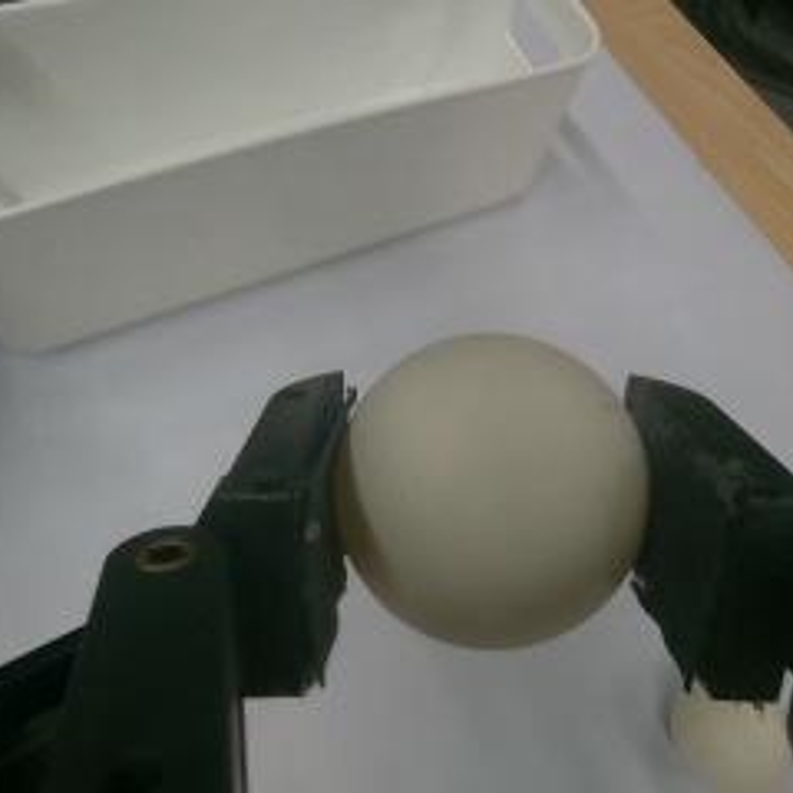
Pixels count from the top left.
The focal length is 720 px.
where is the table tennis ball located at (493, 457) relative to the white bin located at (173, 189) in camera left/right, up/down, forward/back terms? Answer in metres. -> right: 0.093 metres, down: 0.080 metres, back: 0.169 metres
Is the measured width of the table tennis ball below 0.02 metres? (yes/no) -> no
